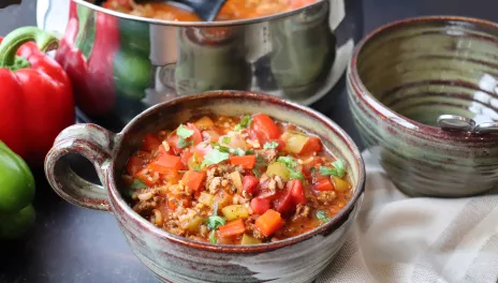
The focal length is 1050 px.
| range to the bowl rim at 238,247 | 510 millimeters |
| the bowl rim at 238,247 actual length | 130 millimeters |
